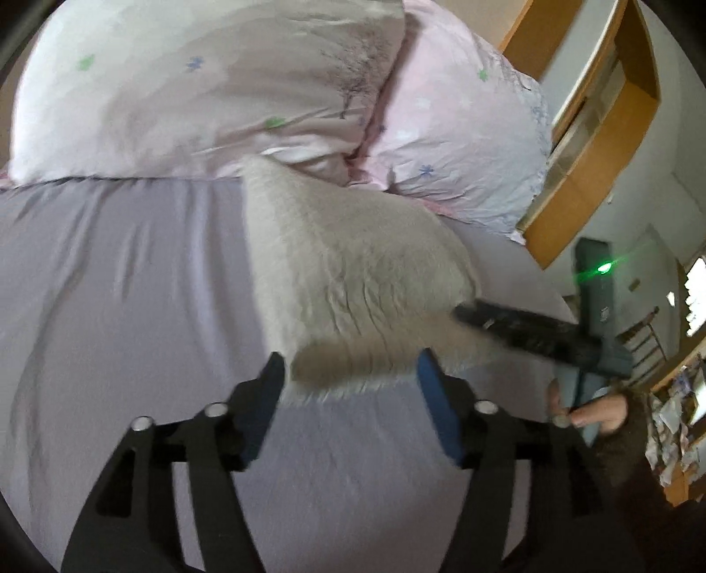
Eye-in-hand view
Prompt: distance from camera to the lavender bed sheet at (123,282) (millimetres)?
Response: 149 mm

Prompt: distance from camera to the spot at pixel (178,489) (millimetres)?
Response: 90 mm

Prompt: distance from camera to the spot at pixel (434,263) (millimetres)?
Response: 224 mm

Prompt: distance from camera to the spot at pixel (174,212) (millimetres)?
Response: 210 mm

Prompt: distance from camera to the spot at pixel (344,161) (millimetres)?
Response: 355 mm

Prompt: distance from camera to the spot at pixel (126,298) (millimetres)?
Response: 144 mm

